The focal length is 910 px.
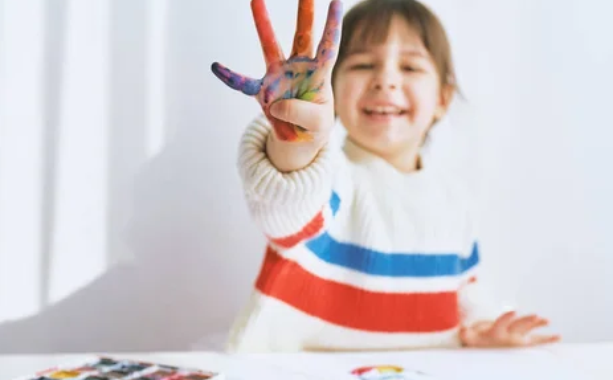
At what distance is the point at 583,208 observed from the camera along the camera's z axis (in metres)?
1.33

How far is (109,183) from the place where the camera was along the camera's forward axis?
117 cm

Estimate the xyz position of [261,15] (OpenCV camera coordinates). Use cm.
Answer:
(-4, -14, 74)

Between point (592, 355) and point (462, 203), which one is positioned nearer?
point (592, 355)

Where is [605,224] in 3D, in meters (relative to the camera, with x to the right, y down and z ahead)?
(0.44, 0.05, 1.34)

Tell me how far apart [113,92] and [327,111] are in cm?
51

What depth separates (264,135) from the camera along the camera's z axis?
2.85ft

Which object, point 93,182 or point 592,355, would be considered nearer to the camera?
point 592,355

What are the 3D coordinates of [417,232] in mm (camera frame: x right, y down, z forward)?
(131, 50, 1072)

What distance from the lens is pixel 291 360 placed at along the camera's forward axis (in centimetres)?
83

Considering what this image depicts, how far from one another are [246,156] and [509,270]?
0.59 meters

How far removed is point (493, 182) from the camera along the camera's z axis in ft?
4.26

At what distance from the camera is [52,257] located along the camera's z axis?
116 cm

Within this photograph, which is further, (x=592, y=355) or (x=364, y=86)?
(x=364, y=86)

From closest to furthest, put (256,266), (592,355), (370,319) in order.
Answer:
(592,355) → (370,319) → (256,266)

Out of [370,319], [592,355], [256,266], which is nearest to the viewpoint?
[592,355]

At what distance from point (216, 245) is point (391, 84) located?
33 centimetres

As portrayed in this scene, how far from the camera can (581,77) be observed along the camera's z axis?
132 centimetres

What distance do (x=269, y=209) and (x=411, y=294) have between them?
0.26 m

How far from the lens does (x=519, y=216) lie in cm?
131

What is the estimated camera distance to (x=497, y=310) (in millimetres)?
1107

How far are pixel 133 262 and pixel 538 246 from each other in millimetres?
577

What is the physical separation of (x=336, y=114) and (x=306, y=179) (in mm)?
298
